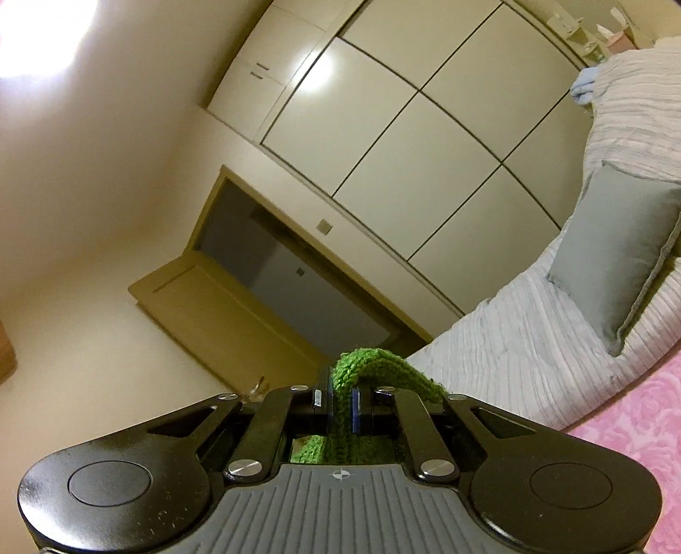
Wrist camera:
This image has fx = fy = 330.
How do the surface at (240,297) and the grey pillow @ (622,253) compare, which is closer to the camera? The grey pillow @ (622,253).
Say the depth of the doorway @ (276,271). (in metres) 2.45m.
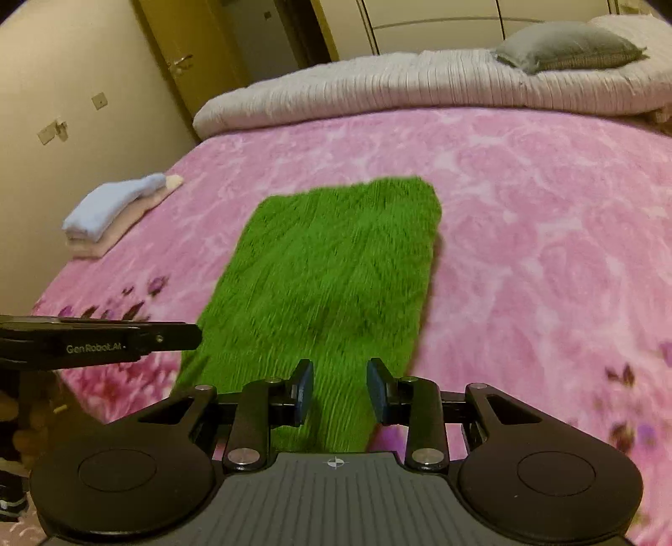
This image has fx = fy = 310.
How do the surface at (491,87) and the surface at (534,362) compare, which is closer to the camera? The surface at (534,362).
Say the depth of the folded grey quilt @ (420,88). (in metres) 0.58m.
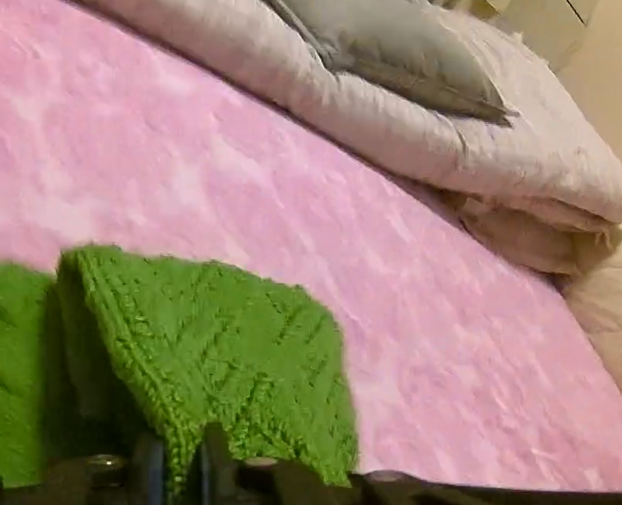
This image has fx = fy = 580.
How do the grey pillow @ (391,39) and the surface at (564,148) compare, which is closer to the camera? The grey pillow @ (391,39).
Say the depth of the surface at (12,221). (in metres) 0.30m.
